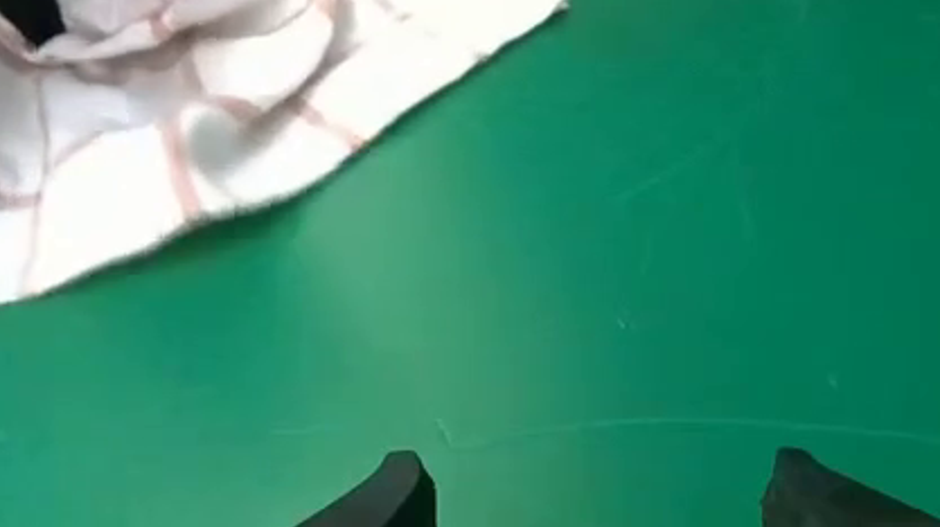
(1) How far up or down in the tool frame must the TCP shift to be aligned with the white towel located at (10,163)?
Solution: 3.6 centimetres up
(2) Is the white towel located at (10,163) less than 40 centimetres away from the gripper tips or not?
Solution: yes
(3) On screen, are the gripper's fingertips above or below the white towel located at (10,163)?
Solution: below
